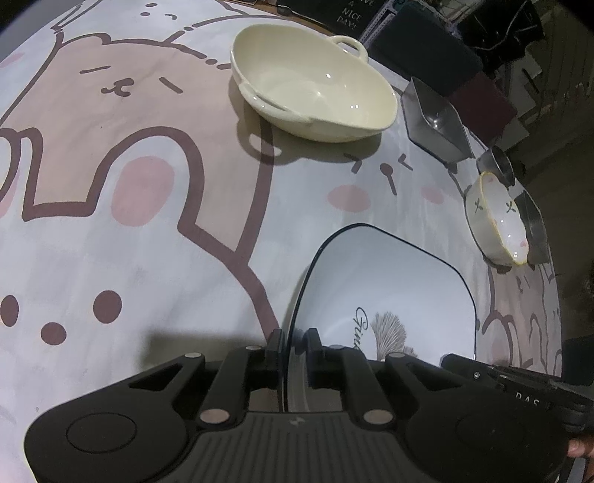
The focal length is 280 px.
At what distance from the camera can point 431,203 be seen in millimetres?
294

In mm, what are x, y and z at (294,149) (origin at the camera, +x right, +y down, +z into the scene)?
(-1, -109, 231)

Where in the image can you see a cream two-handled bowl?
(312, 86)

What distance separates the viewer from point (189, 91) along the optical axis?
206mm

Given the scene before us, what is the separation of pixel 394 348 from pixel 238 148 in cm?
20.6

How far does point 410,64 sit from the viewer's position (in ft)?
2.55

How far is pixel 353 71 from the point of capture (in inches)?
10.21

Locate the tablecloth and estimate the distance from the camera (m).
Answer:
[148, 230], 0.164 m

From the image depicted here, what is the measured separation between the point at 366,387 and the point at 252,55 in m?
0.30

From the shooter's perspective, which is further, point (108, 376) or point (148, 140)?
point (148, 140)

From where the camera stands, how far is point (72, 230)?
5.54 inches

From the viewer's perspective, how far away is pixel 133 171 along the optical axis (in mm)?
169

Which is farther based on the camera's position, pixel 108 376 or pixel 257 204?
pixel 257 204

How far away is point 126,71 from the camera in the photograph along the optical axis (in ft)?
0.61

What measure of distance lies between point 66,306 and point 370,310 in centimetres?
21.5

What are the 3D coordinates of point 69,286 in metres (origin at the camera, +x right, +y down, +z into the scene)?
(-0.144, 0.009, 0.133)

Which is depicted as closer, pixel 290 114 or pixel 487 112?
pixel 290 114

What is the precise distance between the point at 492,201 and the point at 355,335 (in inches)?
13.97

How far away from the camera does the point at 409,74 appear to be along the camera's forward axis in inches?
32.36
